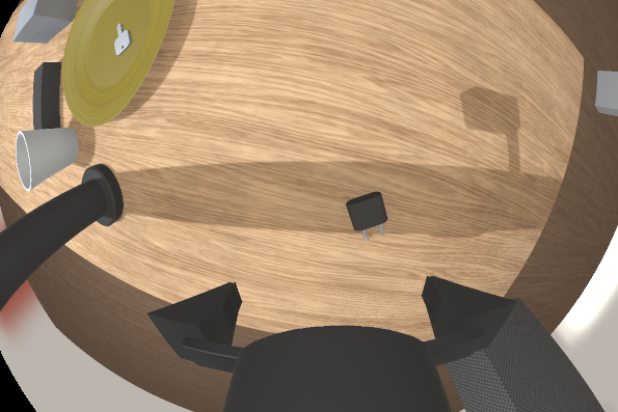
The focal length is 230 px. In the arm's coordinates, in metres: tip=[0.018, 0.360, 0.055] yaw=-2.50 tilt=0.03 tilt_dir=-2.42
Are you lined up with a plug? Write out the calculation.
Plug: pixel (367, 213)
Where the gripper would land: (324, 203)
Offset right in the image ≈ 0.042 m
Offset up in the image ≈ -0.005 m
Image right, in the arm's axes = (cos(yaw), sin(yaw)) = (cos(-2.50), sin(-2.50)) = (-0.801, -0.598)
Image up, in the arm's axes = (-sin(yaw), cos(yaw)) = (0.598, -0.801)
Move = offset right · image right + offset up · image up = 0.042 · (-0.801, -0.598) + (-0.005) · (0.598, -0.801) = (-0.037, -0.021) m
Goal = tip + move = (0.018, 0.360) + (-0.037, -0.021) = (-0.019, 0.339) m
Distance to move = √((-0.037)² + (-0.021)²) = 0.043 m
Lined up (within 0.02 m)? 0.043 ≥ 0.02, so no
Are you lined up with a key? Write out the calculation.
Key: pixel (125, 42)
Where the gripper would land: (324, 203)
Offset right in the image ≈ -0.237 m
Offset up in the image ≈ 0.217 m
Image right, in the arm's axes = (cos(yaw), sin(yaw)) = (cos(-2.50), sin(-2.50)) = (-0.801, -0.598)
Image up, in the arm's axes = (-sin(yaw), cos(yaw)) = (0.598, -0.801)
Move = offset right · image right + offset up · image up = -0.237 · (-0.801, -0.598) + 0.217 · (0.598, -0.801) = (0.320, -0.032) m
Goal = tip + move = (0.018, 0.360) + (0.320, -0.032) = (0.338, 0.328) m
Distance to move = √(0.320² + (-0.032)²) = 0.322 m
Lined up (within 0.02 m)? 0.322 ≥ 0.02, so no
